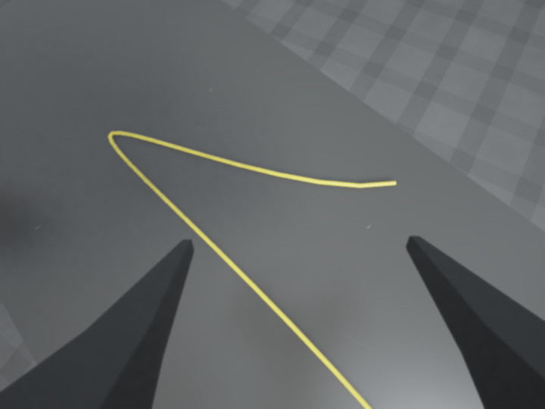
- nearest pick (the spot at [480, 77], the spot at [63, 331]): spot at [63, 331]
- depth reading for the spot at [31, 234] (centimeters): 20.2
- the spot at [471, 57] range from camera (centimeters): 23.0
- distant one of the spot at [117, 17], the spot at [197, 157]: spot at [117, 17]
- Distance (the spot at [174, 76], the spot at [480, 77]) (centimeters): 27.8
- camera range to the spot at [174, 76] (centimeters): 24.3
